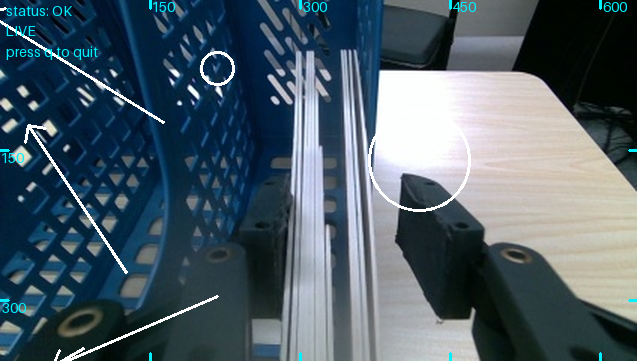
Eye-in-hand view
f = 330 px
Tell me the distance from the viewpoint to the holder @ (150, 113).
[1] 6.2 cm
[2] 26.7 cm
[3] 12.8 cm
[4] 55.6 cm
[3]

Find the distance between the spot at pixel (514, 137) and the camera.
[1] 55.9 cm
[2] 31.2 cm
[2]

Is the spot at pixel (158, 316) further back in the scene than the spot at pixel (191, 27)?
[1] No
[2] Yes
[1]

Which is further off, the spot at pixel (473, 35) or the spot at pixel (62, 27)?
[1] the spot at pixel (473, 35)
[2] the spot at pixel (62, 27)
[1]

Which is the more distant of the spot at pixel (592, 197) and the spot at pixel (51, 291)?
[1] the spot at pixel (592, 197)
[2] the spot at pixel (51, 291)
[1]

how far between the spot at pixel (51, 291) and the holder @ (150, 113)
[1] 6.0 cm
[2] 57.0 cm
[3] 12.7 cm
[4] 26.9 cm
[3]

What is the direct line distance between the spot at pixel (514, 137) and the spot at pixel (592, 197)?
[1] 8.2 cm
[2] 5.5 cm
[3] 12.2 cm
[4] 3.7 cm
[1]

